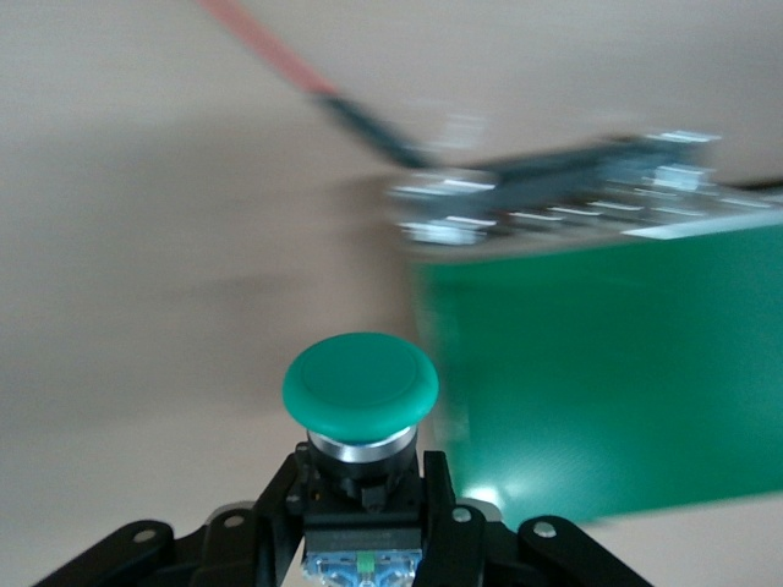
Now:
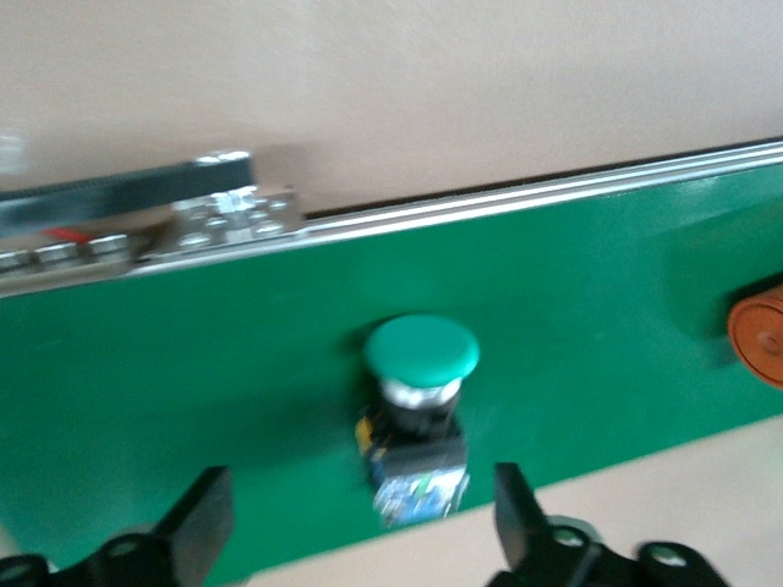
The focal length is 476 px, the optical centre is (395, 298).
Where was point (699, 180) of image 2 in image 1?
out of view
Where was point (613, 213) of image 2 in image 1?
out of view
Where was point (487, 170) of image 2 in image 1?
out of view
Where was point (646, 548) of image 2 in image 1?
on the gripper
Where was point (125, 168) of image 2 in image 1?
[546, 142]
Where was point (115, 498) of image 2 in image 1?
[540, 433]
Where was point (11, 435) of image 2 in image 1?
[491, 369]
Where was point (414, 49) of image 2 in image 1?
out of view
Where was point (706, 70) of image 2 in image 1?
out of view
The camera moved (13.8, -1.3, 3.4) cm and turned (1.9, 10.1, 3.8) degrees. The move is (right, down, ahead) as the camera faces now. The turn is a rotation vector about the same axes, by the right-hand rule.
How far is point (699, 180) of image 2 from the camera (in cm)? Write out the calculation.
Match in image 1: out of view, so can't triangulate
Depth ≈ 18.9 cm
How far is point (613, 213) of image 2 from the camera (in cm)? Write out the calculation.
Match in image 1: out of view, so can't triangulate
Depth ≈ 18.6 cm
